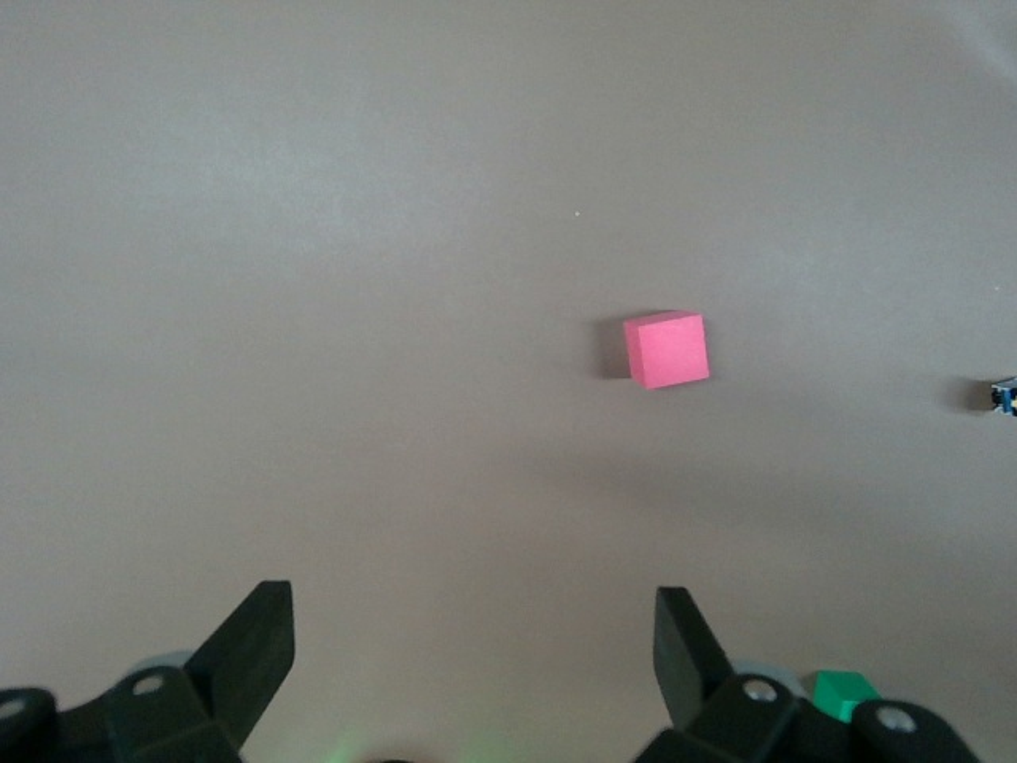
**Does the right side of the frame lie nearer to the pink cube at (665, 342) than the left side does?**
yes

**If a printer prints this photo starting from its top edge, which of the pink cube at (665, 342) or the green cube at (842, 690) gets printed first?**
the pink cube

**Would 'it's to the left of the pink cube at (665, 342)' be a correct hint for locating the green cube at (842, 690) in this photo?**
no

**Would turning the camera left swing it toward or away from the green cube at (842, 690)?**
away from

